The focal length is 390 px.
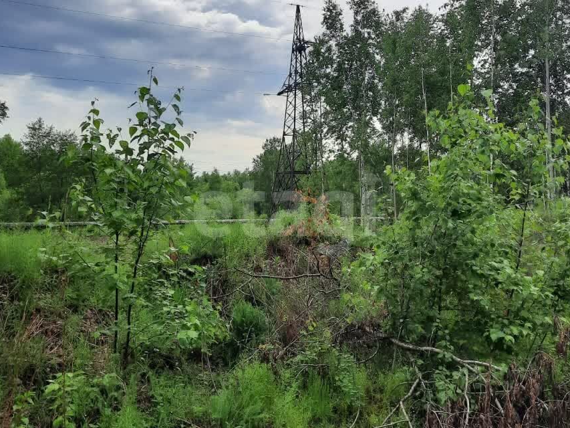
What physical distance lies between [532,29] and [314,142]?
41.8 ft

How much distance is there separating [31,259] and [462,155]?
192 inches

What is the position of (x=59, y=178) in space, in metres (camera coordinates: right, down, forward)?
(-13.53, -2.11, 23.78)

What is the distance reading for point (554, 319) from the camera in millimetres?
3573

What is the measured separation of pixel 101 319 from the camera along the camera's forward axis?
4.65 m

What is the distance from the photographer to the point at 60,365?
3.95 metres

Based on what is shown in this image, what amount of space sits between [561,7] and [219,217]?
21.2m

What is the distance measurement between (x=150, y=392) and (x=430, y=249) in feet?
9.66

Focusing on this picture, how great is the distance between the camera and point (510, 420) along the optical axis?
2.30 m

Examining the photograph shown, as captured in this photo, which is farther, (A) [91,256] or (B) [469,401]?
(A) [91,256]

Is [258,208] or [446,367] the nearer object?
[446,367]

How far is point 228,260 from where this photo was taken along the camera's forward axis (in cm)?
630

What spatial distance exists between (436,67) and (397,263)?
19570 millimetres

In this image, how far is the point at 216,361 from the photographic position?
4.73 metres

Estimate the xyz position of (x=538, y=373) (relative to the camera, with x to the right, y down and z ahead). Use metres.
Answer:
(1.92, 1.20, 2.97)

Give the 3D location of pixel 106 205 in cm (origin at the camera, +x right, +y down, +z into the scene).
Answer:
(-150, -7, 332)

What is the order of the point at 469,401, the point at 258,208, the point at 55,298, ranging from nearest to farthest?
the point at 469,401, the point at 55,298, the point at 258,208

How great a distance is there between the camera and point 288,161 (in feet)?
64.6

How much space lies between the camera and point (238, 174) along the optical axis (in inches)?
2190

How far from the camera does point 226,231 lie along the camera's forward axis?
268 inches

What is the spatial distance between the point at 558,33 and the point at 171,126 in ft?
76.0

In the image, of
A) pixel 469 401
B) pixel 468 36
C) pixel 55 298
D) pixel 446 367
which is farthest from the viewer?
pixel 468 36
